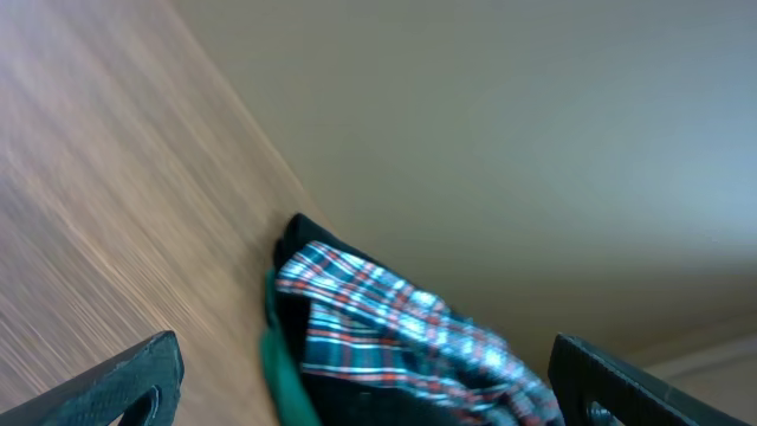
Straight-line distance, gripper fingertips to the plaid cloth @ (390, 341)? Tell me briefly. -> The distance separating the plaid cloth @ (390, 341) from the fingertips is 26.4 cm.
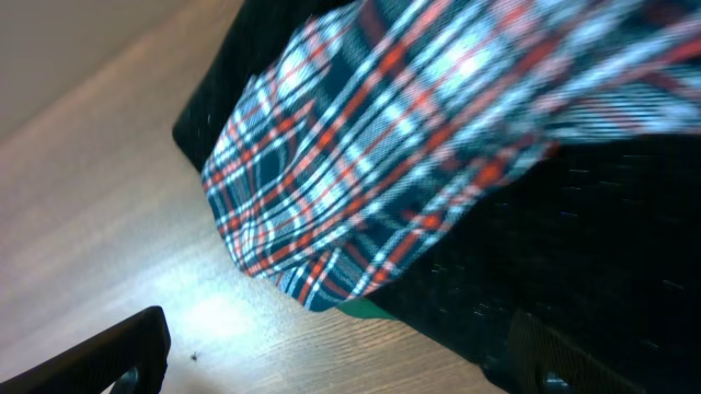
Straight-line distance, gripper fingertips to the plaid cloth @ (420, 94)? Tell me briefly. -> The distance separating the plaid cloth @ (420, 94) from the fingertips is 8.9 cm.
